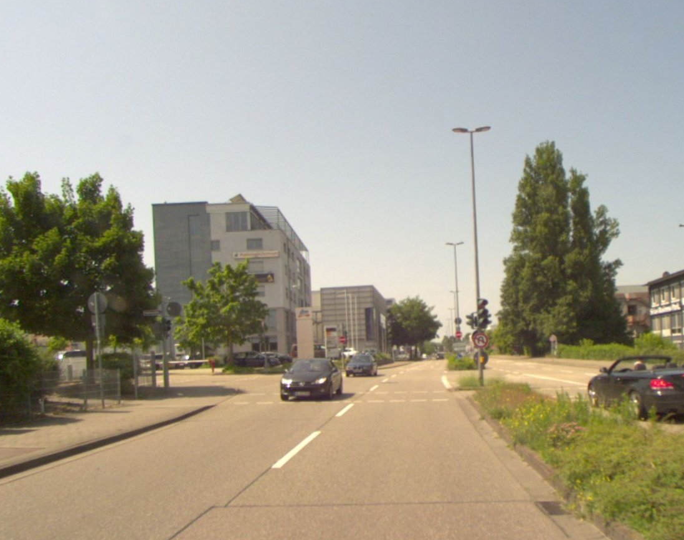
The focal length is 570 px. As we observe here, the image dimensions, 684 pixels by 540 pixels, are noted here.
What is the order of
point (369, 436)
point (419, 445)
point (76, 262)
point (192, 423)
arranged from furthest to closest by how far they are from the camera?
point (76, 262) > point (192, 423) > point (369, 436) > point (419, 445)

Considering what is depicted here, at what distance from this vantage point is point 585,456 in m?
6.13

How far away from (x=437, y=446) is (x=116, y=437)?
6381mm

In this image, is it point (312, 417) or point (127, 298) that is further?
point (127, 298)

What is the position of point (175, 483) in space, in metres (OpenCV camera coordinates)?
(-2.17, 2.85, 7.43)

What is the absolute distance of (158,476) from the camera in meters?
8.02

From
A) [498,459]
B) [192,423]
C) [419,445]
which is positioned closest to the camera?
[498,459]

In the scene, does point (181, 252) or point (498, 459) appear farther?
point (181, 252)

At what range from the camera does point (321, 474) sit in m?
7.64

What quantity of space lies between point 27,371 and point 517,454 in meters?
11.1

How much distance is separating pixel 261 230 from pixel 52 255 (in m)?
50.8

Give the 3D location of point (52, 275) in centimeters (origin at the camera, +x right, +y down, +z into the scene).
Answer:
(-975, 38, 2068)

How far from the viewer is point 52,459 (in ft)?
29.9

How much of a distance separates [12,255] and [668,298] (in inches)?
2804

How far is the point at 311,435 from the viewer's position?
11353 mm

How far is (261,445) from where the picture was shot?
10339 millimetres

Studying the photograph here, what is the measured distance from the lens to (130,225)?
24265mm

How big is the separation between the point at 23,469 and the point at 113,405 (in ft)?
33.6

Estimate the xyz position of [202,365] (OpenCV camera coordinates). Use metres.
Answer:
(-13.35, 9.73, 56.58)

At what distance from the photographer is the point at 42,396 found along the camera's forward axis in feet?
55.2

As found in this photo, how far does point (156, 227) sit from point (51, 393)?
58344mm

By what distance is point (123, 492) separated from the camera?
23.4 feet

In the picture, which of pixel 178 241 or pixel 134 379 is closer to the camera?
pixel 134 379
